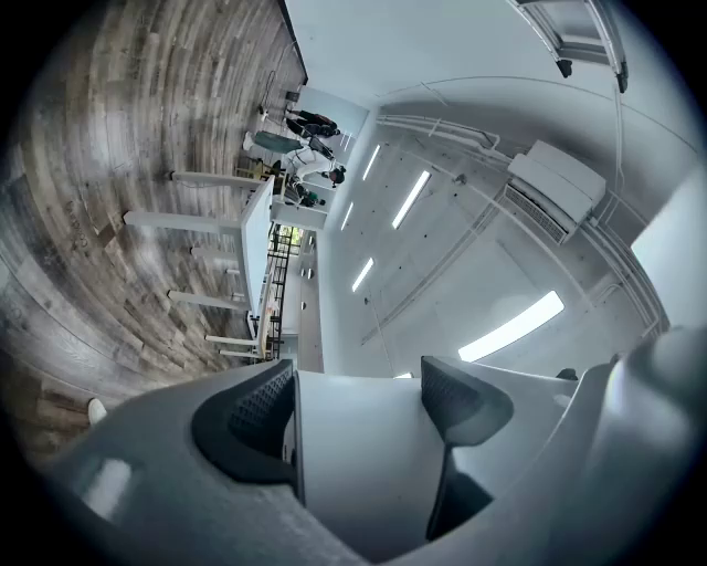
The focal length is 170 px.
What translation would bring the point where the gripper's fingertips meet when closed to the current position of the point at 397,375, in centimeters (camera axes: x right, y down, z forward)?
(91.5, 206.8, 320.7)

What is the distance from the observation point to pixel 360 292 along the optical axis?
18.243ft

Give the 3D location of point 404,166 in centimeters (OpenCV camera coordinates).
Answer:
(149.3, -340.6, 434.9)

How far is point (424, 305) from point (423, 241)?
4.579ft

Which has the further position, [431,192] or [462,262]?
[431,192]

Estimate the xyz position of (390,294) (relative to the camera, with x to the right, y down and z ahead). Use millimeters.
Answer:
(908, 396, 4220)

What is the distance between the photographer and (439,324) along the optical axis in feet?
8.574

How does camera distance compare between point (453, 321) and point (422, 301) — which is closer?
point (453, 321)

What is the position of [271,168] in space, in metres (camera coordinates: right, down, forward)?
(-1.283, -1.694, 2.112)

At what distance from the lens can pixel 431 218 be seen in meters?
3.238

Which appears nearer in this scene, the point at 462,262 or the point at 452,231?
the point at 462,262

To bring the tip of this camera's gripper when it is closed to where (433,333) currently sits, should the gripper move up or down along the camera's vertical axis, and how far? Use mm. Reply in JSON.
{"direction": "down", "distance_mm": 899}

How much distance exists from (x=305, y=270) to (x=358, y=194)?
147.88 inches

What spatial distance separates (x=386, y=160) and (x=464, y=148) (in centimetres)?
399.2

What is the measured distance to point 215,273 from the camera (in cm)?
180.2

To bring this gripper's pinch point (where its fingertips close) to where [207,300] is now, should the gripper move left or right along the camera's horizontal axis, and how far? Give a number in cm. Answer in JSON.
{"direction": "left", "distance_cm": 110.3}

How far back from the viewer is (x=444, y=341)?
8.048 feet

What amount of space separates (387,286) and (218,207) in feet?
12.922

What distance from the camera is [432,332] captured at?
2722 mm

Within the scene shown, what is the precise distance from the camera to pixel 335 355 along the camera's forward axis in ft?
14.442

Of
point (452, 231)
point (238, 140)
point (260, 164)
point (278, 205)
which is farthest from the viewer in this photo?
point (278, 205)

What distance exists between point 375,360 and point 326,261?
3966 mm

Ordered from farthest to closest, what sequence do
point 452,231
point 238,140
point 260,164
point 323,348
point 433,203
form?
point 323,348, point 433,203, point 452,231, point 260,164, point 238,140

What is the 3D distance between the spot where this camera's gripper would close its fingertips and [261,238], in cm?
113.9

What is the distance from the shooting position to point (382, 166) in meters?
5.417

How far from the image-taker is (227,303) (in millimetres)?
1026

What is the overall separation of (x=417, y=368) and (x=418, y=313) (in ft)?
3.547
